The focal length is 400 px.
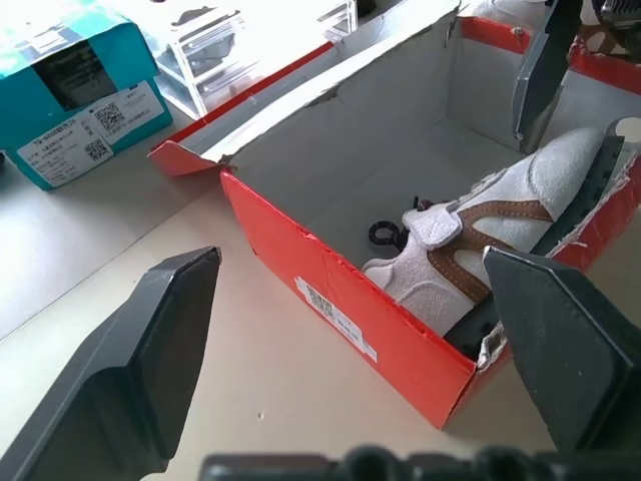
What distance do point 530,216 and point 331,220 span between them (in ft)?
0.430

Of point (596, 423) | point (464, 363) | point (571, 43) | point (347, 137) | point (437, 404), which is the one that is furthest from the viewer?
point (347, 137)

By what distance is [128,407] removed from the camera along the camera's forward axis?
0.064 metres

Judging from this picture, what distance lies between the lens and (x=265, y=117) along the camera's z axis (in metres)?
0.229

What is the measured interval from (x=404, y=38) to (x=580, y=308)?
0.750 feet

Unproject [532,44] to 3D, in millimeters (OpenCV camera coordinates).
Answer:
(115, -107, 212)

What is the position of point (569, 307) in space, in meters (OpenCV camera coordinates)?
(0.046, 0.012, 0.072)

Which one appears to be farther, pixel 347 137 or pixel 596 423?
pixel 347 137

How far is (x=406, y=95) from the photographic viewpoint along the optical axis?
0.278m

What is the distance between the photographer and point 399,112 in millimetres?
283

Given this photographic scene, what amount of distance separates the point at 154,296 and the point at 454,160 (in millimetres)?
271

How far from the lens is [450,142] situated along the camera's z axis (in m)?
0.310

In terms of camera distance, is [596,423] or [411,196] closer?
[596,423]

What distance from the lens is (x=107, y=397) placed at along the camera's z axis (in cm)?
6.1

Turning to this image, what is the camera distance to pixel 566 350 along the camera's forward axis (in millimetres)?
72

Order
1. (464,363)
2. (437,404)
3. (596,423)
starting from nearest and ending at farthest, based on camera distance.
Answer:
(596,423), (464,363), (437,404)

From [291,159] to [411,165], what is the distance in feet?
0.353

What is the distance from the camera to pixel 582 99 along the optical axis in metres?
0.239

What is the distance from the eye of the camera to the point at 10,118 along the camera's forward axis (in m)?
0.288

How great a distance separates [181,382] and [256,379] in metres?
0.157

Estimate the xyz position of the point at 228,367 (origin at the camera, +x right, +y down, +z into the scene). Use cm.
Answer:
(-5.4, 7.3, 23.0)

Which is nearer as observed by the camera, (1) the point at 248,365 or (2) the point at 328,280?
(2) the point at 328,280

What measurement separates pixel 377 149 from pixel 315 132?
0.065 m
